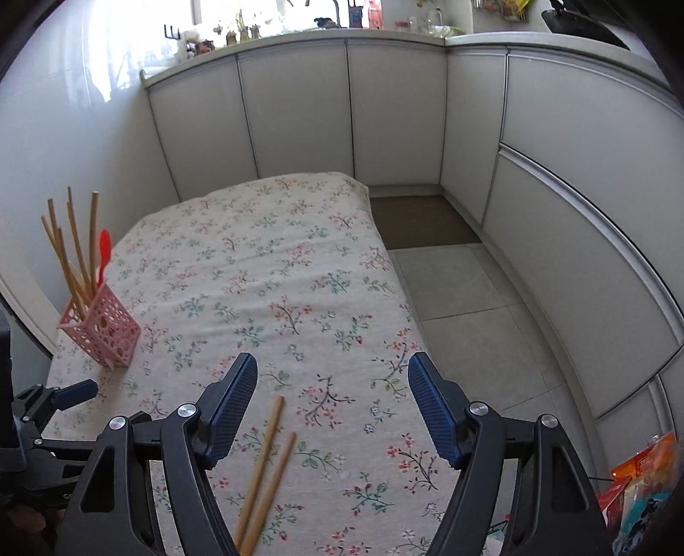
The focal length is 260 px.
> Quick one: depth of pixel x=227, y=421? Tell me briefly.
71 millimeters, roughly.
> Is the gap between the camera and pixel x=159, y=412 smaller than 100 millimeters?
No.
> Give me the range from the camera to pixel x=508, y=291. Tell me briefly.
Estimated at 732 millimeters.
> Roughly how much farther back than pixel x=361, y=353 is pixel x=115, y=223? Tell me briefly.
Roughly 333 millimeters farther from the camera.
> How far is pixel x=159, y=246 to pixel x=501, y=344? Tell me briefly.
About 878 millimeters.
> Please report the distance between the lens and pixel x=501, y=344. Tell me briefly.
It's about 602 millimeters away.
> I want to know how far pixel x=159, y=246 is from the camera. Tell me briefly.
Roughly 469 millimeters from the viewpoint.
